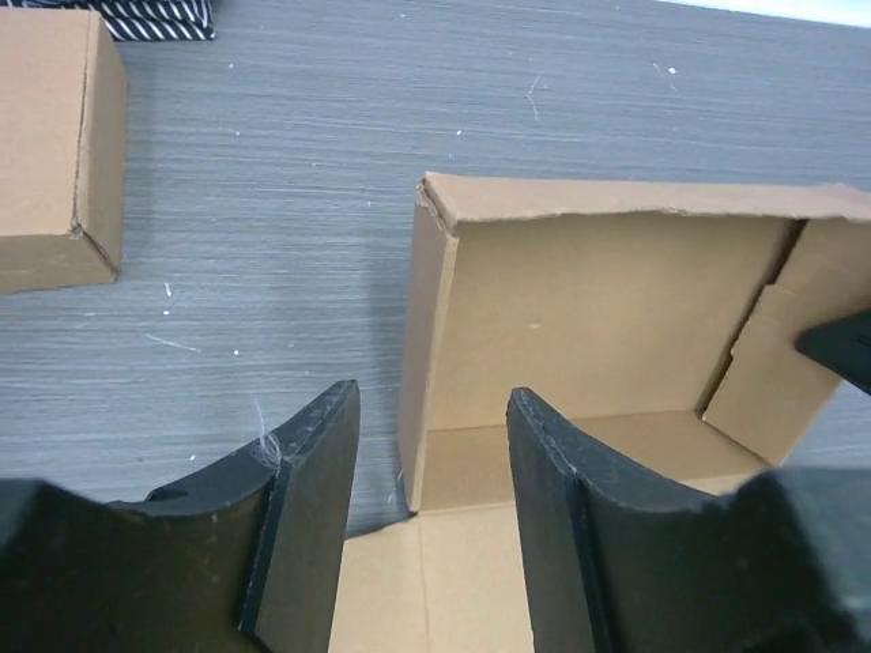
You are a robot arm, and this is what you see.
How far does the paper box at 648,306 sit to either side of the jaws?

right: 13.2 cm

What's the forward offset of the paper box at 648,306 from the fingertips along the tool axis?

13.6 cm

